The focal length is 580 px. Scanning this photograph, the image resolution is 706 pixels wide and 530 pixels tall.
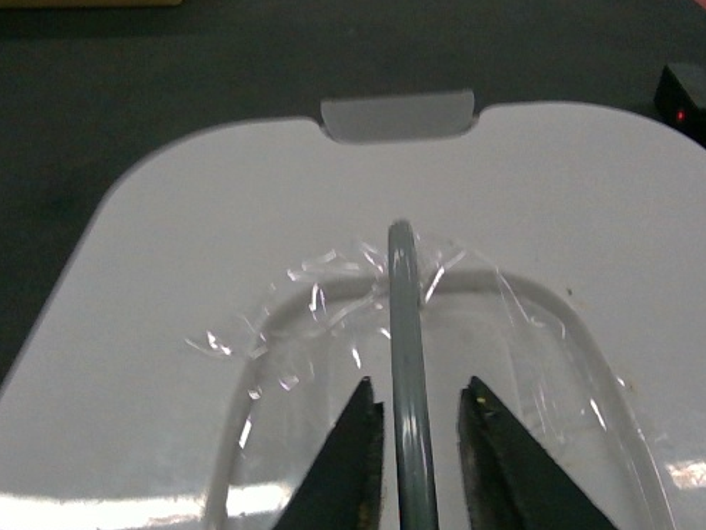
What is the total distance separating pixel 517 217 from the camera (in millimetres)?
184

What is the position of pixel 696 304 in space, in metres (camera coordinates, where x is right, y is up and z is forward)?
(0.094, -0.011, 0.154)

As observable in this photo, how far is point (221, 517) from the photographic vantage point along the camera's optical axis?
120 millimetres

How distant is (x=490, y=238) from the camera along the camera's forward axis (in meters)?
0.178

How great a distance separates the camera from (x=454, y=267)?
0.169 m

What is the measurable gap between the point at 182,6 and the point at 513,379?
901mm

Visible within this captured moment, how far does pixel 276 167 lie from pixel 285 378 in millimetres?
91

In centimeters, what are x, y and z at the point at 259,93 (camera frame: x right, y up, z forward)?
(-10.7, 19.8, 66.7)

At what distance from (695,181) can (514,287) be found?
85mm

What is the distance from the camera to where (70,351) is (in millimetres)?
155

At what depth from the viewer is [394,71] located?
699 mm

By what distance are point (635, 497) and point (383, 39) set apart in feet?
2.465

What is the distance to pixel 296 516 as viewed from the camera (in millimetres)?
69

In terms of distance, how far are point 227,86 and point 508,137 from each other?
538 millimetres

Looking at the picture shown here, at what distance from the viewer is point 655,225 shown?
0.178 meters

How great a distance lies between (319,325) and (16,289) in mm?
356

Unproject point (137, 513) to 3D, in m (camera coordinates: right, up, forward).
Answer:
(-0.045, -0.052, 0.121)

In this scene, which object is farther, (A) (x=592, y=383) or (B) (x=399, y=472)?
(A) (x=592, y=383)

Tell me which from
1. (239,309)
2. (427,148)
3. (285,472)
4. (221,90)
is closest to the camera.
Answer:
(285,472)

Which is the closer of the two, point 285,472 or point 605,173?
point 285,472

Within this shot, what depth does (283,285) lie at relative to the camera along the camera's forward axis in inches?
6.60

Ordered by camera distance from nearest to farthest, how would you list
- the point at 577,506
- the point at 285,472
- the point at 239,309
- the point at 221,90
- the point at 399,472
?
the point at 577,506 → the point at 399,472 → the point at 285,472 → the point at 239,309 → the point at 221,90

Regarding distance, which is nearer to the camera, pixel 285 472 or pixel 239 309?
pixel 285 472
